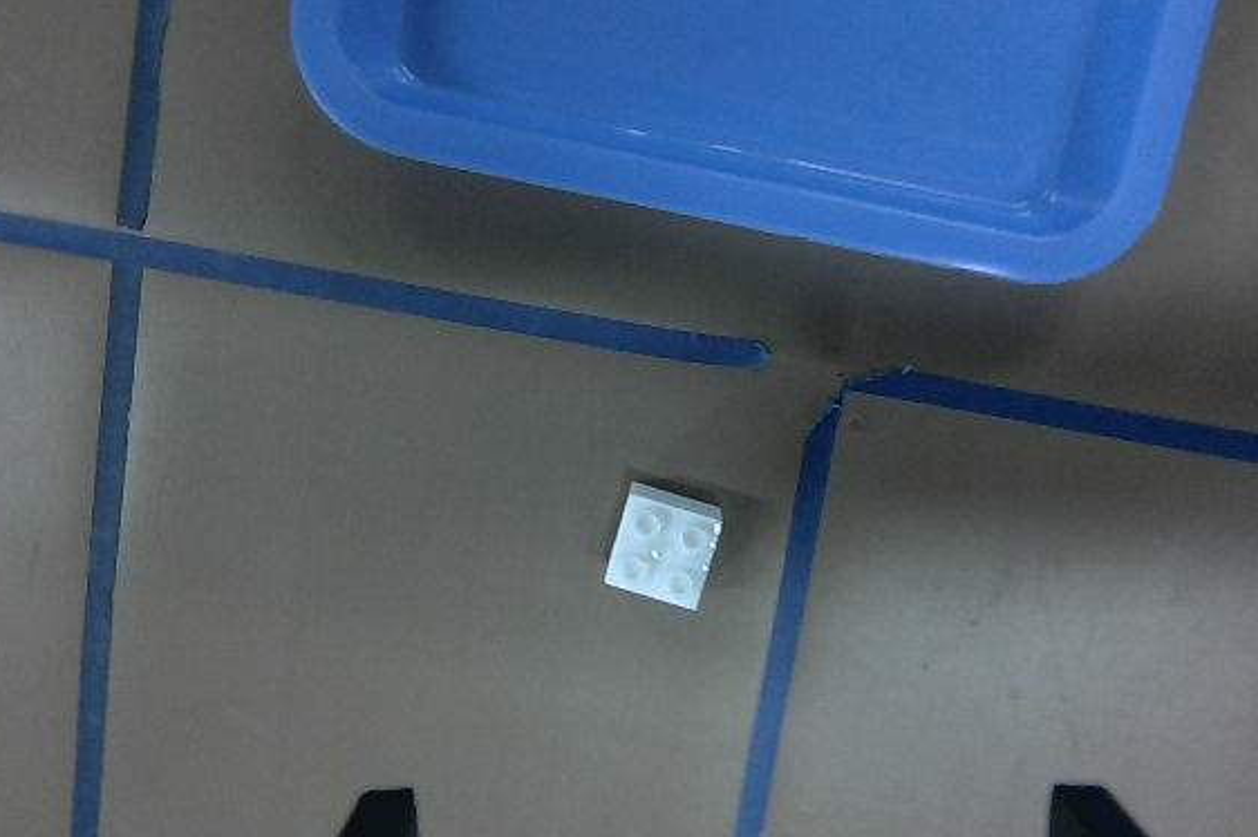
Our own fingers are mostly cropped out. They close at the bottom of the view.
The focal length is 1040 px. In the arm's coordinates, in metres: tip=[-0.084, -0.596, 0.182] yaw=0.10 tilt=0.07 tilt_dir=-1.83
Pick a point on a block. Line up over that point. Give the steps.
Block: at (665, 549)
Where the gripper would land: (708, 511)
Error right in the image ≈ -0.014 m
Error up in the image ≈ -0.013 m
Image right, in the arm's axes = (cos(yaw), sin(yaw)) = (cos(0.10), sin(0.10)) = (0.995, 0.100)
Image up, in the arm's axes = (-sin(yaw), cos(yaw)) = (-0.100, 0.995)
Move = error right × image right + error up × image up = -0.014 × (0.995, 0.100) + (-0.013) × (-0.100, 0.995) = (-0.013, -0.014) m
Target = tip + move = (-0.084, -0.596) + (-0.013, -0.014) = (-0.097, -0.610) m
Length of the move = √((-0.013)² + (-0.014)²) = 0.019 m
Lined up already (within 0.02 m)? 0.019 < 0.02, so yes
